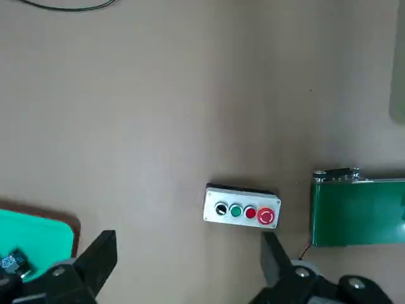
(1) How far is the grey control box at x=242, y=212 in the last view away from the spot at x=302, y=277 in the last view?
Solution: 46.3 centimetres
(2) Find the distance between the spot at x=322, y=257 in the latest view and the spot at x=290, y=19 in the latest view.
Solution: 60.3 centimetres
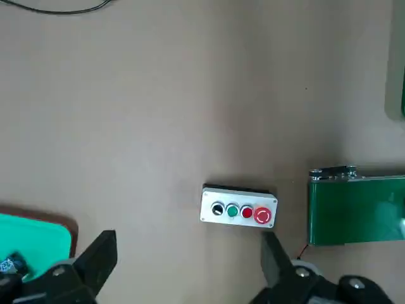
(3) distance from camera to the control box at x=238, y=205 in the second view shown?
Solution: 55.2 centimetres
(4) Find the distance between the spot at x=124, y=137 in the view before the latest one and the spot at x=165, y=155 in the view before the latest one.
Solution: 10.7 centimetres
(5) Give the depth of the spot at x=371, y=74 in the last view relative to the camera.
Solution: 58.5 centimetres
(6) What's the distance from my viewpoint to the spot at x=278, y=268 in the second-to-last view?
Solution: 10.6 centimetres
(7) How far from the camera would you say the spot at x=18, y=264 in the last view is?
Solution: 60.1 centimetres
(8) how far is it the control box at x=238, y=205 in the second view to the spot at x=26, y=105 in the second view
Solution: 54.9 centimetres
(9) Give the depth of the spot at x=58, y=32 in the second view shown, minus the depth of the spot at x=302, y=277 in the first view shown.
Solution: 46.2 centimetres
